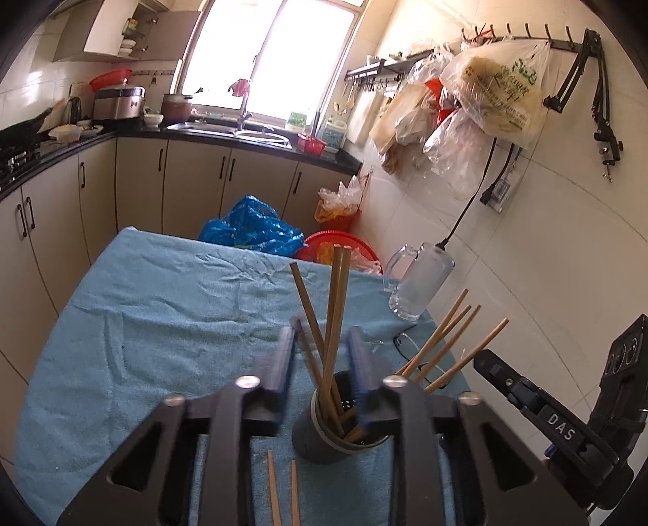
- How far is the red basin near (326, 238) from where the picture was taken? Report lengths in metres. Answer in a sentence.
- Measured from the camera, the red basin near (326, 238) is 0.939 metres away.
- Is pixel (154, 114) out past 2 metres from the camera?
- no
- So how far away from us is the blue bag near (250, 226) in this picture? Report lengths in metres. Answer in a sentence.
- In camera coordinates, the blue bag near (250, 226) has a depth of 0.808 metres.
